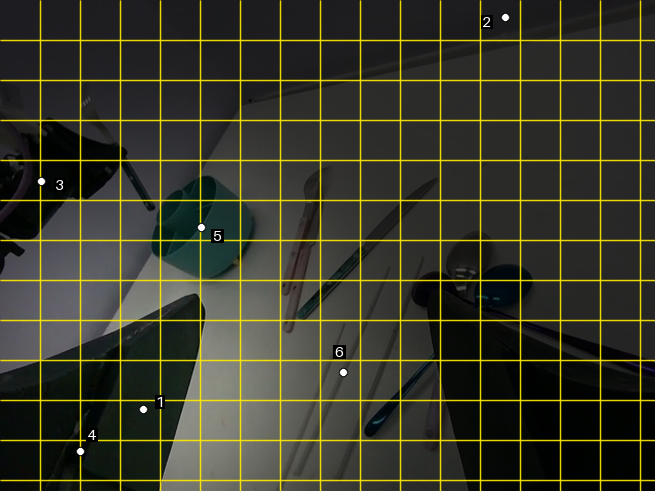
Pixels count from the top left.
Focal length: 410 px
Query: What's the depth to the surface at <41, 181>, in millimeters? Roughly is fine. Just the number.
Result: 465
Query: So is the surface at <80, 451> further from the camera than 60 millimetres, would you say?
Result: yes
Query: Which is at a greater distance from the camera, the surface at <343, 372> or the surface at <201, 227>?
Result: surface at <201, 227>
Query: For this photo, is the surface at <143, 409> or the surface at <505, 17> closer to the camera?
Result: surface at <143, 409>
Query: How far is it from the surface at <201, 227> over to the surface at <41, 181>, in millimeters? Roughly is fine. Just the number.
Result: 190
